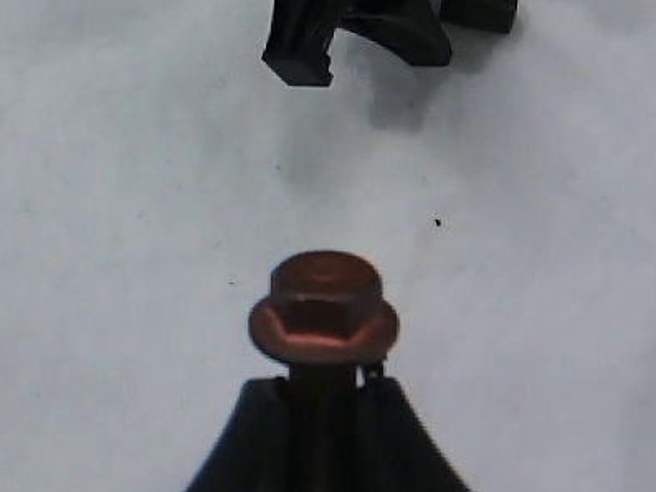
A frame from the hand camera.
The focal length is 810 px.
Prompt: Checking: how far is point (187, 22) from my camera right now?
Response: Close to 384 millimeters.

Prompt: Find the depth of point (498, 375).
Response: Estimated at 347 millimeters.

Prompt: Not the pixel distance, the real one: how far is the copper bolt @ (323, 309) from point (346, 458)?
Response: About 22 millimeters.

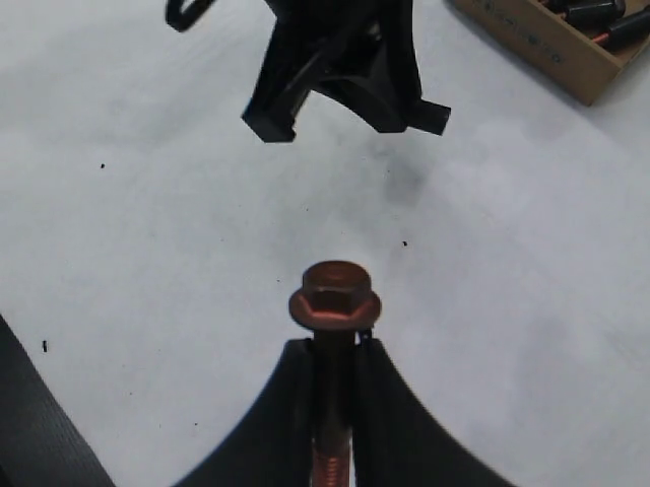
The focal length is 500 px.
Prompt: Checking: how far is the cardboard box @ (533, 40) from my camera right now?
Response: Close to 373 millimeters.

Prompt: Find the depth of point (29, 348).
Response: Estimated at 350 millimeters.

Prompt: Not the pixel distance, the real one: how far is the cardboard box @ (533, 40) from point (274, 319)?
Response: About 279 millimeters.

